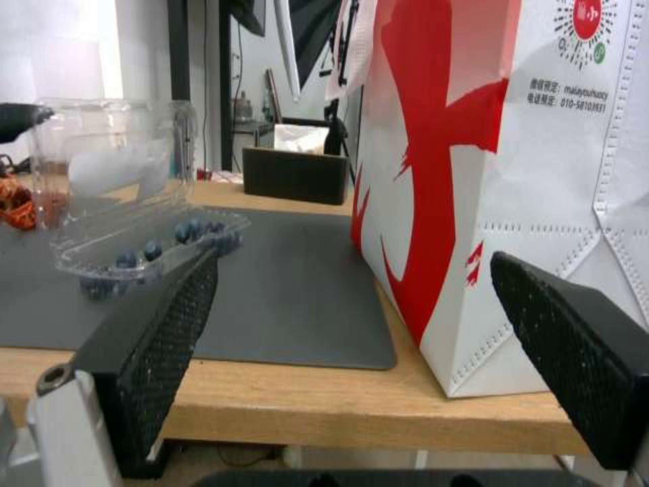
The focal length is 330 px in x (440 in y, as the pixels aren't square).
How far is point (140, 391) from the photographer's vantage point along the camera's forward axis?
73mm

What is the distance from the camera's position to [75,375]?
0.067 metres

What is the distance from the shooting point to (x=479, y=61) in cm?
18.6

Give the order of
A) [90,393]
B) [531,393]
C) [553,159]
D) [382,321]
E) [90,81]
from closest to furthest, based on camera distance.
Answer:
[90,393], [553,159], [531,393], [382,321], [90,81]

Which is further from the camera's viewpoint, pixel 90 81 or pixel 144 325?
pixel 90 81

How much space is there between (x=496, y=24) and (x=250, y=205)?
53.3 cm

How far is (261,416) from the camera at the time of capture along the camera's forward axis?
0.683 ft

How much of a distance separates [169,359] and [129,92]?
90.6 centimetres

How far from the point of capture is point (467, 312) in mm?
204

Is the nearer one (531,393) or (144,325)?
(144,325)

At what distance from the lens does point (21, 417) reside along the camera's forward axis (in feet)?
0.669

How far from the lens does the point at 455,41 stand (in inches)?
7.97

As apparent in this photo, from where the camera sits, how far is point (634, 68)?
19.0 centimetres

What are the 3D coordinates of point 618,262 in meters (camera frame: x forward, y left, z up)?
(0.219, -0.196, -0.008)

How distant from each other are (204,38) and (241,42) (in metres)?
1.605

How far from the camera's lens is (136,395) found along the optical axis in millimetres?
72

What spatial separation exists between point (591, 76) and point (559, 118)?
0.025m

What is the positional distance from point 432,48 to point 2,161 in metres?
0.984

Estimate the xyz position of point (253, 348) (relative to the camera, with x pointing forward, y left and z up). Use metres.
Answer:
(0.258, 0.058, -0.061)

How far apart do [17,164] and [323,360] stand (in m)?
0.850

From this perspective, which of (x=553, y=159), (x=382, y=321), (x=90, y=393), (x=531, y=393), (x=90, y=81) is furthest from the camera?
(x=90, y=81)

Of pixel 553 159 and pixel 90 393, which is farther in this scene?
pixel 553 159

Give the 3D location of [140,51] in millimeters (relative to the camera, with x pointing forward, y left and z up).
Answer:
(841, 482, 378)
